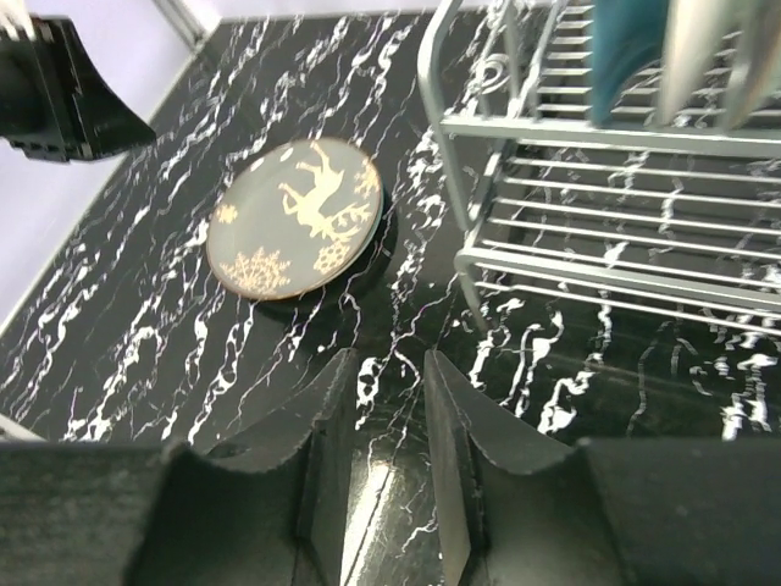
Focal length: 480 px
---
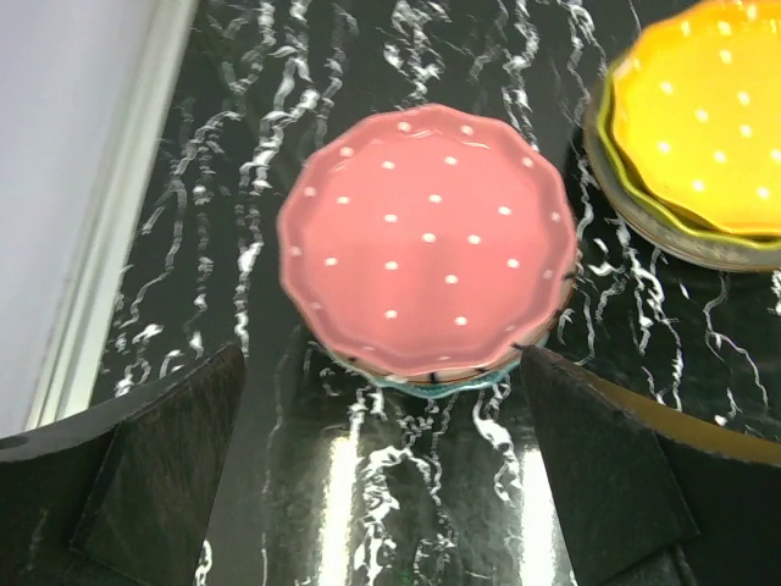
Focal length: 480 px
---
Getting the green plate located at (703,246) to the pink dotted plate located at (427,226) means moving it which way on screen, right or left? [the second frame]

left

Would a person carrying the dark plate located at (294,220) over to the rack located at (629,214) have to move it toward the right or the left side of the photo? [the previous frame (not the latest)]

right

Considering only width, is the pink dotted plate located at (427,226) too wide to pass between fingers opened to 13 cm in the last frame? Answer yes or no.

yes

